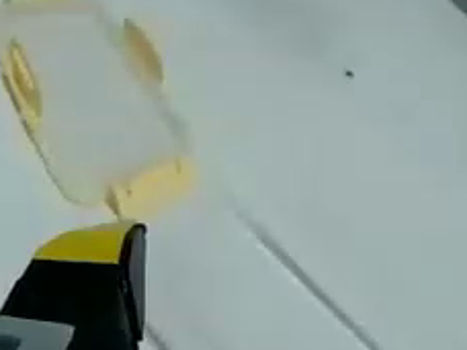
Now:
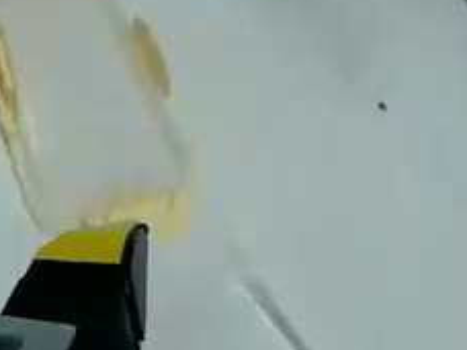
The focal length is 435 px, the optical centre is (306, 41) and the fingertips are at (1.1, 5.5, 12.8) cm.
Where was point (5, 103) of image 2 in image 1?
[27, 101]
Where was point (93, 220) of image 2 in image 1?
[117, 189]
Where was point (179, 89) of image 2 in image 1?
[171, 74]
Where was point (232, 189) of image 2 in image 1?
[228, 153]
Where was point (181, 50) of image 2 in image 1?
[168, 45]
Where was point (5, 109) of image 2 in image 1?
[27, 106]
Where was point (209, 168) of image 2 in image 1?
[207, 138]
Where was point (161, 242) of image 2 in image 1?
[171, 206]
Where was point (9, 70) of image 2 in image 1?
[29, 74]
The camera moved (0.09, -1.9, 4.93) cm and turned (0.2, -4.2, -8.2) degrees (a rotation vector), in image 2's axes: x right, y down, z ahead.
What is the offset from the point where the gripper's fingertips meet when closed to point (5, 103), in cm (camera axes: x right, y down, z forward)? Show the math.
In image 1: (27, 101)
Lens distortion: too large to triangulate
Depth by eye ~ 18.7 cm
Right of the camera ~ -15.8 cm
Down from the camera ~ 3.2 cm
Offset = (right, down, depth) - fingertips = (-15.8, 3.2, 18.7) - (1.1, 5.5, 12.8) = (-16.9, -2.3, 5.9) cm
Between the fingers? no
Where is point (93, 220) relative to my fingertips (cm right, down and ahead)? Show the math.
In image 1: (117, 189)
Lens distortion: too large to triangulate
Depth by eye ~ 19.6 cm
Right of the camera ~ -11.3 cm
Down from the camera ~ 9.4 cm
Offset = (right, down, depth) - fingertips = (-11.3, 9.4, 19.6) - (1.1, 5.5, 12.8) = (-12.4, 3.9, 6.8) cm
Between the fingers? no
